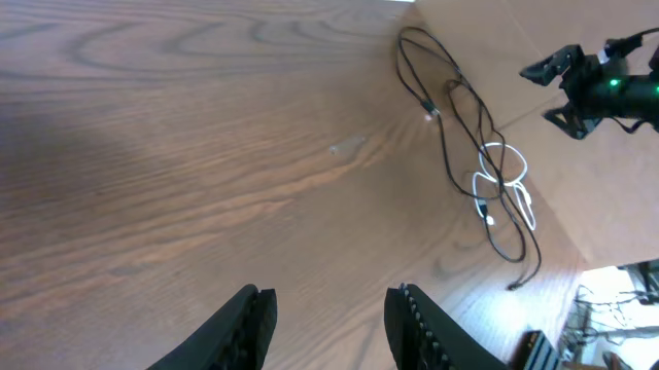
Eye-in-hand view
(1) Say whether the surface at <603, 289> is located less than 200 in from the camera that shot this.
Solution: yes
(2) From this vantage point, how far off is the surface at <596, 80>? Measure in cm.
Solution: approx. 45.6 cm
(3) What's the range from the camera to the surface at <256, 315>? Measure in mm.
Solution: approx. 90 mm
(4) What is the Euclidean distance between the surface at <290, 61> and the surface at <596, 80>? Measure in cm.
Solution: approx. 44.2 cm
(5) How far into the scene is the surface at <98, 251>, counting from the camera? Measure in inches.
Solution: approx. 11.7 in
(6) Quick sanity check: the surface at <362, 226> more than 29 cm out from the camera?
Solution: yes
